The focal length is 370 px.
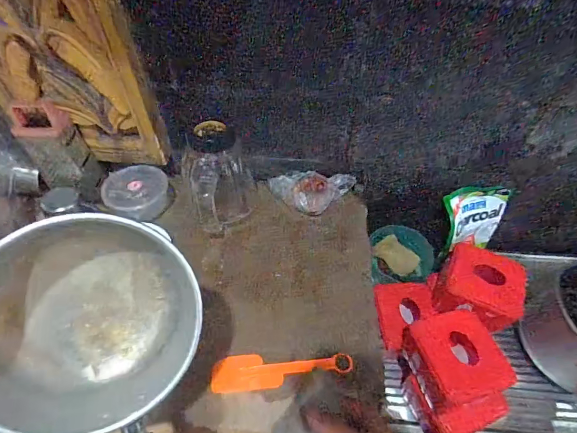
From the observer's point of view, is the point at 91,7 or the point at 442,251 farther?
the point at 442,251

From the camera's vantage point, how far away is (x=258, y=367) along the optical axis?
510 mm

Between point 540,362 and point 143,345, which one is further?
point 540,362

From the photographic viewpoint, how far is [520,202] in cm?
72.0

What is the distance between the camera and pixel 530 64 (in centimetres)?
60.1

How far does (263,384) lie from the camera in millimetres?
499

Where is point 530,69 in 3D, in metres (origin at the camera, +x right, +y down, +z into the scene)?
(0.396, -0.241, 0.600)

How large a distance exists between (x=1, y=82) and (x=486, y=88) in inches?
32.39

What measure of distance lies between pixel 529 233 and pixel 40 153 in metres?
0.931

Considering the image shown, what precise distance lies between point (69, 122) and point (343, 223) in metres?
0.523

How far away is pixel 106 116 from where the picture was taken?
63.0cm

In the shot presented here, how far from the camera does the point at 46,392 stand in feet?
1.186

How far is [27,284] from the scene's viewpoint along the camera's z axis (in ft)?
1.161

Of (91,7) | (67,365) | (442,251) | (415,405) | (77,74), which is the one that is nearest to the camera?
(67,365)

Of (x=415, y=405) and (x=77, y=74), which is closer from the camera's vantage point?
(x=77, y=74)

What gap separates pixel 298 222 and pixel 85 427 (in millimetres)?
455

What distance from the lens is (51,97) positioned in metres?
0.598

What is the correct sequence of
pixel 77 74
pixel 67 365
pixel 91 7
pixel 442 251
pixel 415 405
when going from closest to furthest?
pixel 67 365 → pixel 91 7 → pixel 77 74 → pixel 415 405 → pixel 442 251

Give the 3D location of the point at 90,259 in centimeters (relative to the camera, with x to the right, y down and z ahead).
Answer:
(-20.6, 4.4, 38.1)

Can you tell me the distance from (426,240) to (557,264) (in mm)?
238

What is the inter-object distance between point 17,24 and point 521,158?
859mm

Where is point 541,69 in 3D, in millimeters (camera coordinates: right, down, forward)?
(403, -234, 585)

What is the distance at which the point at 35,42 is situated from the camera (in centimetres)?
53.5
